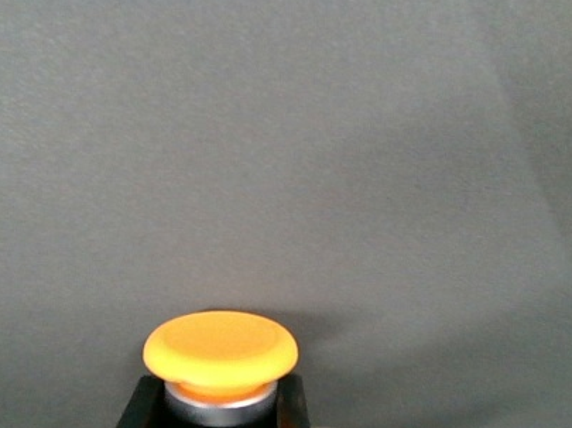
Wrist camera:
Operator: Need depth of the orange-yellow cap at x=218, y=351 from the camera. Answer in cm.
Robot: 13.8 cm.
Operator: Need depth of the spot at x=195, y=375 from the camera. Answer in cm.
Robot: 13.2 cm.
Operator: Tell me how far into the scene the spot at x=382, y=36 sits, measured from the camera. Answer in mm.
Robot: 152 mm.
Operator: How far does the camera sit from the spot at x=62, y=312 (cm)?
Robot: 15.8 cm.
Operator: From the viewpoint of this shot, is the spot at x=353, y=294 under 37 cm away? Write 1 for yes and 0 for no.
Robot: 1
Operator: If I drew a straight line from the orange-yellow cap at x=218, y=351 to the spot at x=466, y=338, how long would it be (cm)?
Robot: 7.7 cm.
